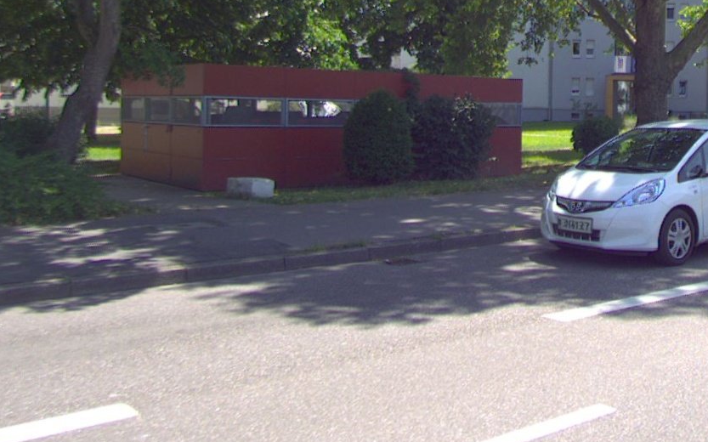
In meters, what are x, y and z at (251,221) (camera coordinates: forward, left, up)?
(10.94, 1.24, 0.01)

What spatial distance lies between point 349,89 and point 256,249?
28.4 feet

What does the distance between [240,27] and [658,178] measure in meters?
16.1

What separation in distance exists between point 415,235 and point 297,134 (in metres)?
7.31

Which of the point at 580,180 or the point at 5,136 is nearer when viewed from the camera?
the point at 580,180

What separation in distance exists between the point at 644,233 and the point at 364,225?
3.61 metres

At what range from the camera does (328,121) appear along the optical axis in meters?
17.2

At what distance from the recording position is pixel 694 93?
5663 cm

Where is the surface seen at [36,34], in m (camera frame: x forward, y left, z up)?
(22.35, 7.76, 4.53)

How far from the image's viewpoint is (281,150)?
1672 centimetres

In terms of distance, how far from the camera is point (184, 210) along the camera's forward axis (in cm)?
1205

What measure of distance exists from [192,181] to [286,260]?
7.81 meters

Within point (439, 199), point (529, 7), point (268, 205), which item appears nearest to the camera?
point (268, 205)

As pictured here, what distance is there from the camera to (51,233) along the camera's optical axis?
32.9 feet

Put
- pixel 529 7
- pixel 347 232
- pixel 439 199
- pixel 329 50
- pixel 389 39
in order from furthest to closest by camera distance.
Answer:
pixel 389 39 > pixel 329 50 > pixel 529 7 > pixel 439 199 > pixel 347 232

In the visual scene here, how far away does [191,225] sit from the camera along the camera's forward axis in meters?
10.5

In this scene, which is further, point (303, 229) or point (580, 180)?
point (303, 229)

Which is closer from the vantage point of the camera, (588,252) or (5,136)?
(588,252)

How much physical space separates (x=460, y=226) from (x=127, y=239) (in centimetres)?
378

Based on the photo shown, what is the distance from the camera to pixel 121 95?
64.8ft

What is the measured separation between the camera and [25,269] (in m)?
8.31

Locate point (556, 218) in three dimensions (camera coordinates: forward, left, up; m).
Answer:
(9.23, -2.25, 0.01)

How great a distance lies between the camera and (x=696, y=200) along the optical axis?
8.59 m
